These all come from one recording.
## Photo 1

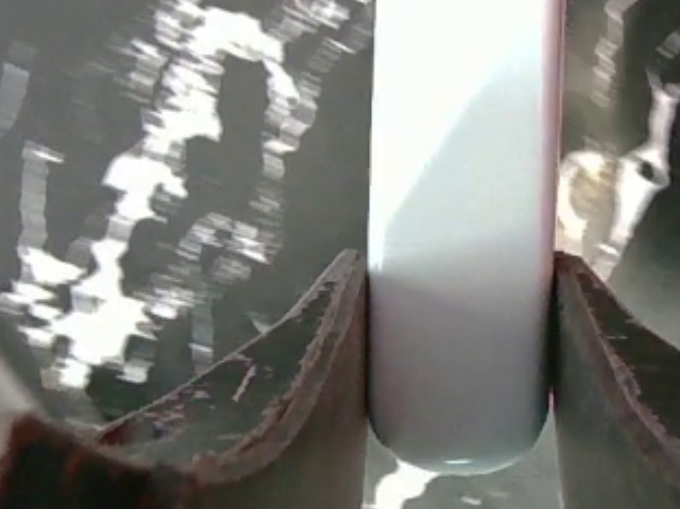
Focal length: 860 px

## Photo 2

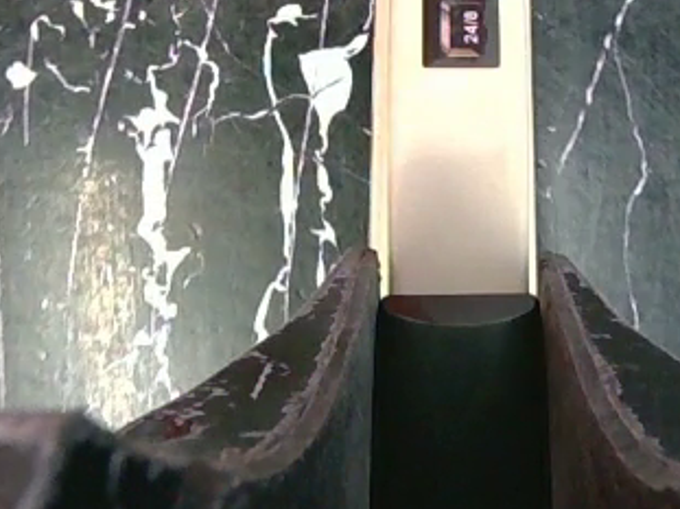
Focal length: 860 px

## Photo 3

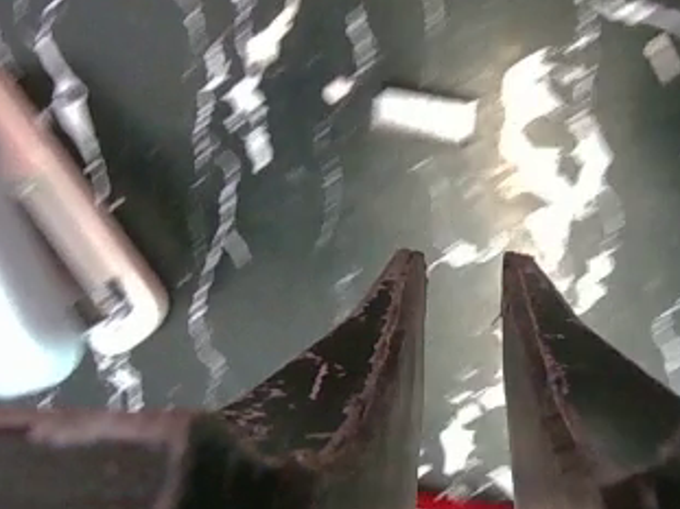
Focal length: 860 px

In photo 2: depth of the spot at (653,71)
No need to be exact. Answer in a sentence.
The distance between the lens and the spot at (653,71) is 22 cm.
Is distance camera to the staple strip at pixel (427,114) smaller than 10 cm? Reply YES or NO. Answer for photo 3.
NO
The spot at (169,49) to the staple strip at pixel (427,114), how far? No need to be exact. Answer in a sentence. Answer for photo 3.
The straight-line distance between the spot at (169,49) and the staple strip at pixel (427,114) is 9 cm.
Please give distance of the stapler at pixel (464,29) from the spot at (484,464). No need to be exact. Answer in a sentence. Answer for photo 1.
The vector from the stapler at pixel (464,29) to the spot at (484,464) has a length of 6 cm.
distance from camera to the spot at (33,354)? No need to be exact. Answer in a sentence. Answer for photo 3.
The estimated depth of the spot at (33,354) from the camera is 25 cm.
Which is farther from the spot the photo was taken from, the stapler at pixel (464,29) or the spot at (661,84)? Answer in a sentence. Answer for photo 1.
Comparing the stapler at pixel (464,29) with the spot at (661,84), the object at greater depth is the spot at (661,84).
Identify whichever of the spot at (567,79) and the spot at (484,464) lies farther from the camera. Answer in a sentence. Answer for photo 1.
Between the spot at (567,79) and the spot at (484,464), the one lying at greater depth is the spot at (567,79).
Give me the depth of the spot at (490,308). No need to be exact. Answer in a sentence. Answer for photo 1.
Seen from the camera, the spot at (490,308) lies at a depth of 12 cm.
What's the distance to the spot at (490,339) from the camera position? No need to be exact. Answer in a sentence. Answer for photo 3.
The distance between the camera and the spot at (490,339) comes out to 24 cm.
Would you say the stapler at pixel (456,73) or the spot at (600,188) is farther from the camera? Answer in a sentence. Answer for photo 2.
Comparing the spot at (600,188) and the stapler at pixel (456,73), the more distant object is the spot at (600,188).
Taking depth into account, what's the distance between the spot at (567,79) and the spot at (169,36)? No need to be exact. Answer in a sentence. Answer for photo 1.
A string stretched from the spot at (567,79) to the spot at (169,36) would measure 15 cm.
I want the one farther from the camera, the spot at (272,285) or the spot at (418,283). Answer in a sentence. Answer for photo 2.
For the spot at (272,285) versus the spot at (418,283), the deeper object is the spot at (272,285).
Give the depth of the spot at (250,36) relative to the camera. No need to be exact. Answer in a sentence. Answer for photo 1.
Measured from the camera, the spot at (250,36) is 28 cm away.
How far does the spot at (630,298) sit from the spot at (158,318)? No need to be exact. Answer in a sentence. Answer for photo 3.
The distance from the spot at (158,318) to the spot at (630,298) is 15 cm.
